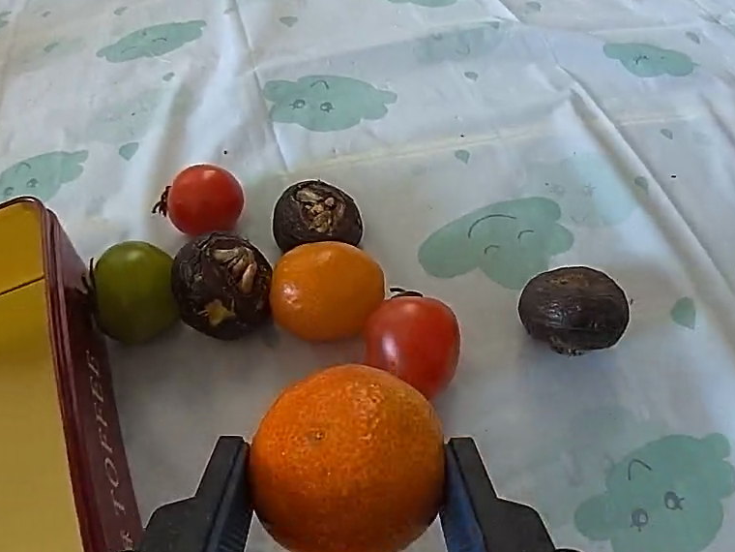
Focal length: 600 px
In an unaltered print of this photo, which half, left or right, should you tell a friend to check for the green tomato at (133, 301)? -> left
Which of the big orange at (348, 445) or the big mandarin at (327, 288) would a wiper moving upward from the image's bottom border reach sooner? -> the big orange
After img = np.flipud(img), which side of the green tomato at (133, 301) is the big mandarin at (327, 288) on, right or left? -> right
Ranked by vertical place in the image, with rank 1 nearest the top edge, which of the big orange at (348, 445) or the big mandarin at (327, 288) has the lower-numbered rank? -> the big mandarin
Suppose both were swapped for identical balls at the same spots. Which ball would appear larger, the big orange at (348, 445) or the green tomato at (133, 301)? -> the big orange
